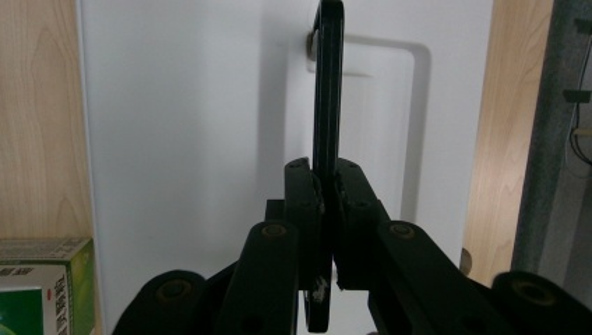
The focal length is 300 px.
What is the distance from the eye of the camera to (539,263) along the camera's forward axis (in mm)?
1254

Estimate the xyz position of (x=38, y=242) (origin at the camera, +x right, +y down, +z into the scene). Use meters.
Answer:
(-0.204, 0.059, 0.239)

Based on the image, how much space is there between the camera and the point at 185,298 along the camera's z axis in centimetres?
5.5

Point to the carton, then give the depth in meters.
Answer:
(42, 286), 0.183 meters

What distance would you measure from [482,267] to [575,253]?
54.08 inches

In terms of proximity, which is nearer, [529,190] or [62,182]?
[62,182]

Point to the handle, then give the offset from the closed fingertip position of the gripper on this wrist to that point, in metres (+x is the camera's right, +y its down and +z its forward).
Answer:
(328, 90), offset (0.001, -0.029, -0.024)

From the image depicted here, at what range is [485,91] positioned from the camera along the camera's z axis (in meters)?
0.32

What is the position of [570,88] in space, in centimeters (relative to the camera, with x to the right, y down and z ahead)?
(102.8, -29.4, 112.7)

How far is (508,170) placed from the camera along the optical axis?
347 mm

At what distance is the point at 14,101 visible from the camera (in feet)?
0.73

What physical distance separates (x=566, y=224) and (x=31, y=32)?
1.70 meters

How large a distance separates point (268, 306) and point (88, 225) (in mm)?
260

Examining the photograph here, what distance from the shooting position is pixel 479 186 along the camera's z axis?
34.1 cm

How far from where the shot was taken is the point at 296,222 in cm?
7.7

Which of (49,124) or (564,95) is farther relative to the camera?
(564,95)

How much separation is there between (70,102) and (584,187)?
1692 mm

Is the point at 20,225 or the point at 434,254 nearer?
the point at 434,254

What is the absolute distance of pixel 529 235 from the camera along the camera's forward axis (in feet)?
3.97
